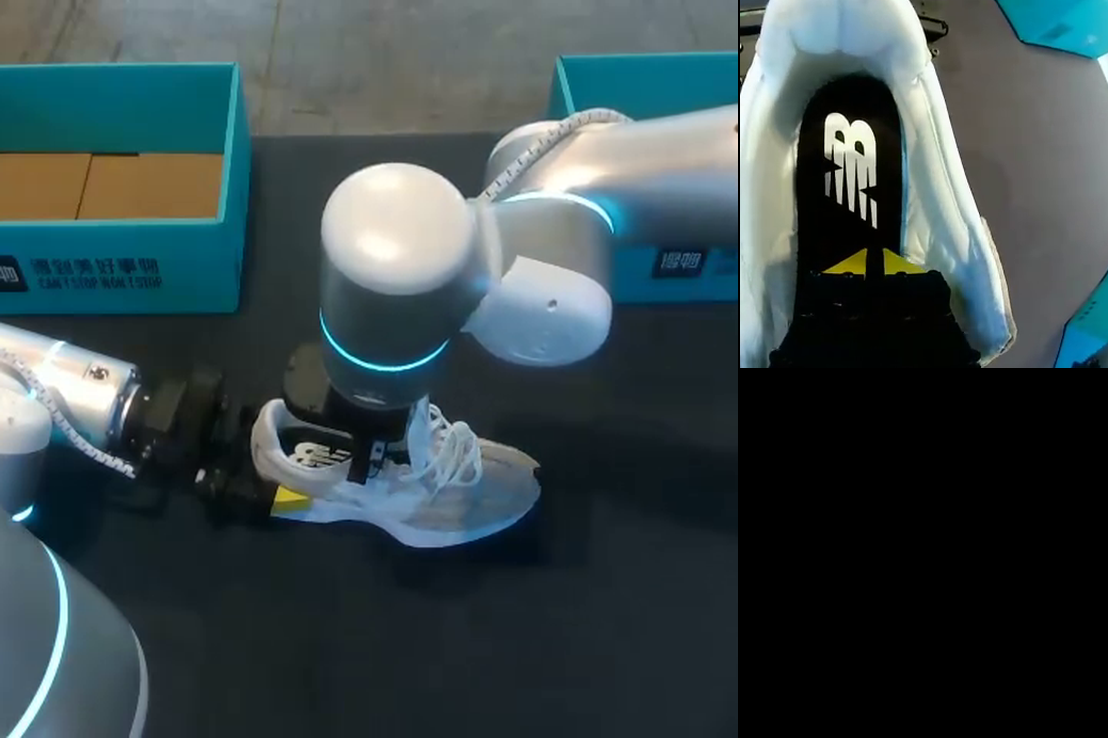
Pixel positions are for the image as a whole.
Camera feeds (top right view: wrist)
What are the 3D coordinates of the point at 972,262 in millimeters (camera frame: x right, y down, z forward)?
(19, 29, 79)

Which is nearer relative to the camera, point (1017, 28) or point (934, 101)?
point (934, 101)

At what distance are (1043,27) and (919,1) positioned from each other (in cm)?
18.6

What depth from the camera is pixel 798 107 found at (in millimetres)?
93

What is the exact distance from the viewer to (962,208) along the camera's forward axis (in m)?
0.078

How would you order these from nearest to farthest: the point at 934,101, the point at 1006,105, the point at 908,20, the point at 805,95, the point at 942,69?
the point at 908,20 < the point at 934,101 < the point at 805,95 < the point at 942,69 < the point at 1006,105

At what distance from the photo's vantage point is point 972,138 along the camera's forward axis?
0.184 m

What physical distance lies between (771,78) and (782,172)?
0.054 metres

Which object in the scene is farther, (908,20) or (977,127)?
(977,127)

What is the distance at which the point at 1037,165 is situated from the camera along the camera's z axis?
21.4 centimetres

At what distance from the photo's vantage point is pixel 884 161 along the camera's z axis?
0.364 ft

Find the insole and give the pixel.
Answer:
(846, 173)

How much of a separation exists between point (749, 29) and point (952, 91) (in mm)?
159

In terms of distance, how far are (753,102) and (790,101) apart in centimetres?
3.3

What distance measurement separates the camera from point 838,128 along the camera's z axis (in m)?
0.106

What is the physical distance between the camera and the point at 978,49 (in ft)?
0.640

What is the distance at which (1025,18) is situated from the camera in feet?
0.656

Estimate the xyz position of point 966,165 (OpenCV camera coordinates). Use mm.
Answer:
(35, -14, 180)
